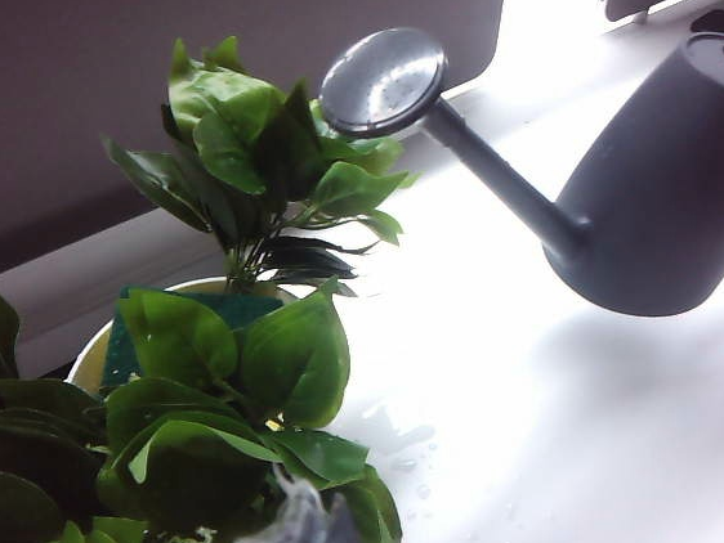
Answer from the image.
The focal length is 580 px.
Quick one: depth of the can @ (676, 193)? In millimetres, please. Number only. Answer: 365
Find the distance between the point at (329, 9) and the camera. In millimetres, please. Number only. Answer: 575
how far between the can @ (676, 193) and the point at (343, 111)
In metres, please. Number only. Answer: 0.214
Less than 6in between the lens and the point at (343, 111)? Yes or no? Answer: No
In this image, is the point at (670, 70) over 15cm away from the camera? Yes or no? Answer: Yes
